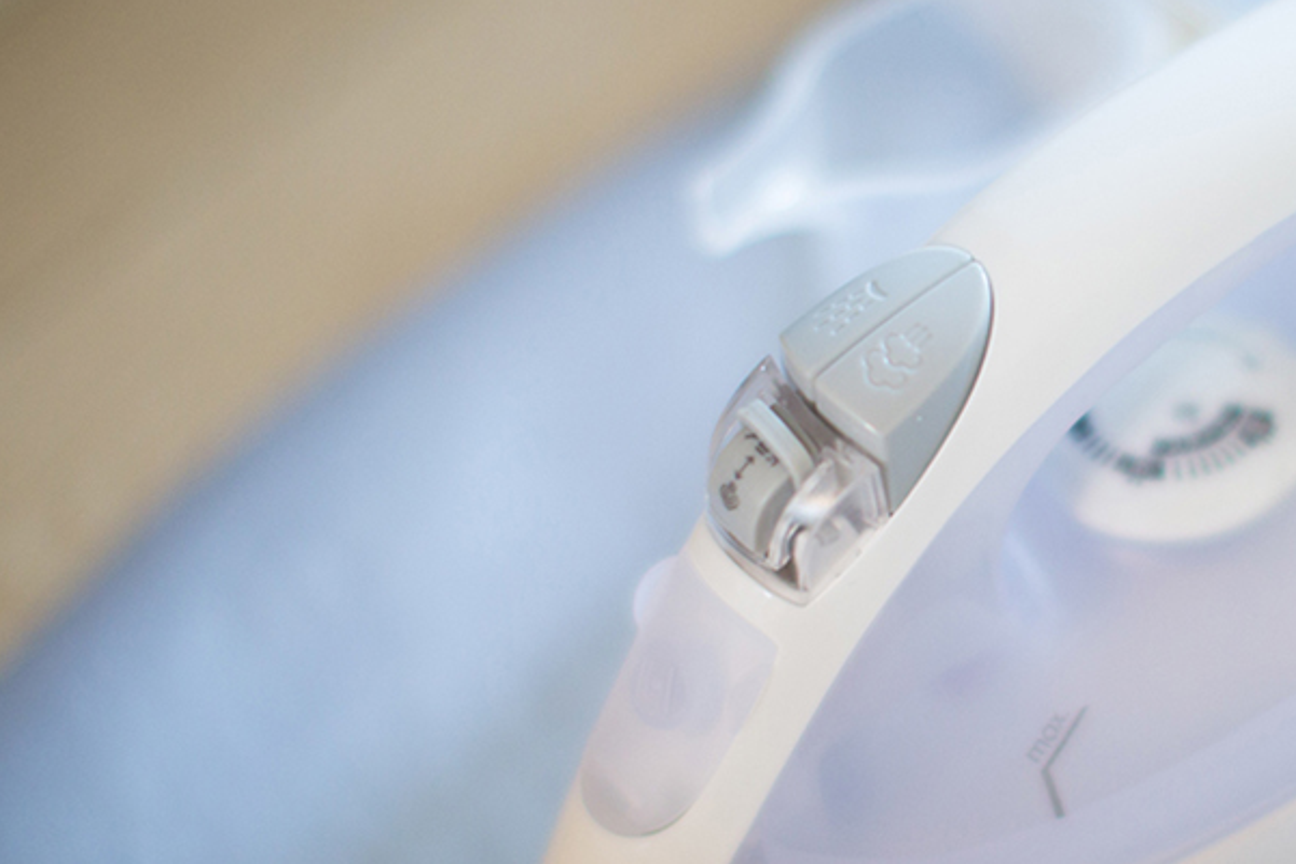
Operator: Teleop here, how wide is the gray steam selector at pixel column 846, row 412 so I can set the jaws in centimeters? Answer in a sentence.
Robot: It's about 2.5 cm across.
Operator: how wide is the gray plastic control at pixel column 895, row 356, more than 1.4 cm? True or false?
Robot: True
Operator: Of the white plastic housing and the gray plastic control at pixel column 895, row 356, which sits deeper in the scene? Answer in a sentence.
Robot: The white plastic housing is farther.
